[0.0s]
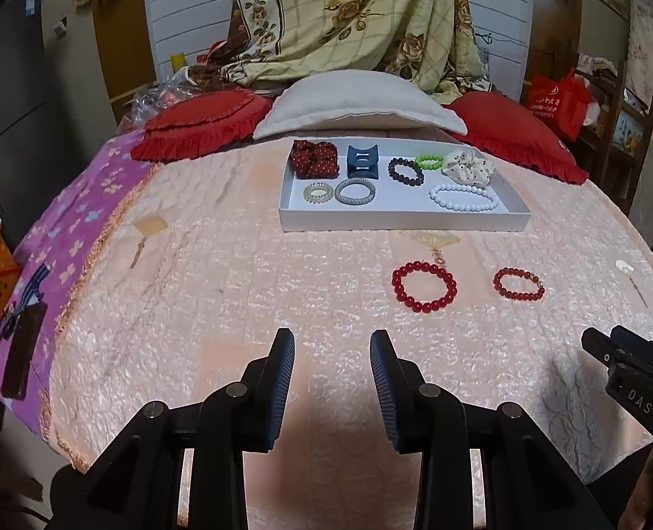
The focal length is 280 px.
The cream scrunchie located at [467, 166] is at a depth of 41 cm.
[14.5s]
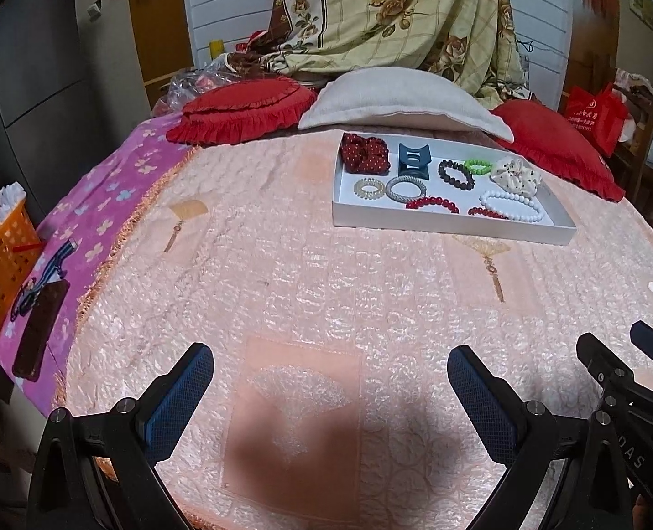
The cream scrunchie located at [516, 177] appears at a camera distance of 35 cm.
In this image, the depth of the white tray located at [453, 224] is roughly 29 cm.
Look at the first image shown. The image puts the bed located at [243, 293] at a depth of 27 cm.
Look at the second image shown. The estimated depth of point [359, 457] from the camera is 16 cm.
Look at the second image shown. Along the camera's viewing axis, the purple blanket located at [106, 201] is 42 cm out.
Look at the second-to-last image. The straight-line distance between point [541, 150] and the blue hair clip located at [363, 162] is 44 cm.
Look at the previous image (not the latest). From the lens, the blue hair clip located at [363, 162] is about 40 cm away.
